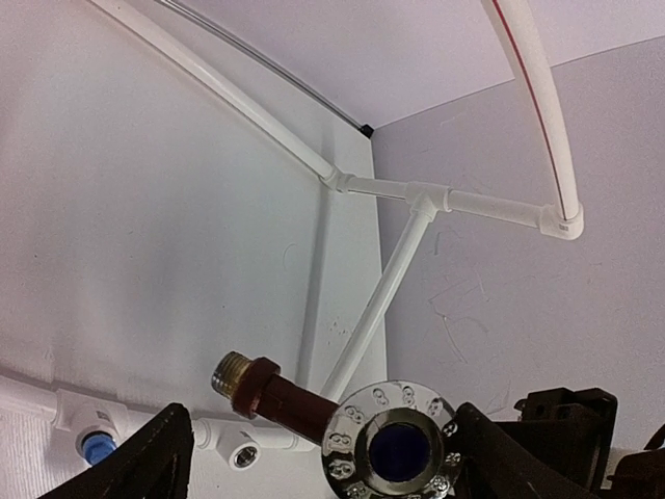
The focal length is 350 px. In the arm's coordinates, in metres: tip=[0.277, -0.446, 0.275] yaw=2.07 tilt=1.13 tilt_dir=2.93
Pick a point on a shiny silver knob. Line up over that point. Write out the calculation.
Shiny silver knob: at (395, 449)
Where the gripper would land: (325, 422)
Gap right in the picture ~ 0.002 m
Gap up in the picture ~ -0.006 m
Picture right, in the arm's axes = (cos(yaw), sin(yaw)) = (cos(2.07), sin(2.07)) = (-0.479, 0.878)
Picture up, in the arm's axes = (-sin(yaw), cos(yaw)) = (-0.878, -0.479)
Move = gap right * picture right + gap up * picture up = 0.002 * (-0.479, 0.878) + (-0.006) * (-0.878, -0.479) = (0.004, 0.005) m
New position = tip + move = (0.277, -0.446) + (0.004, 0.005) = (0.281, -0.441) m
Length of the move = sqrt(0.004**2 + 0.005**2) = 0.006 m
Lined up to begin with (within 0.02 m)? 0.006 < 0.02, so yes
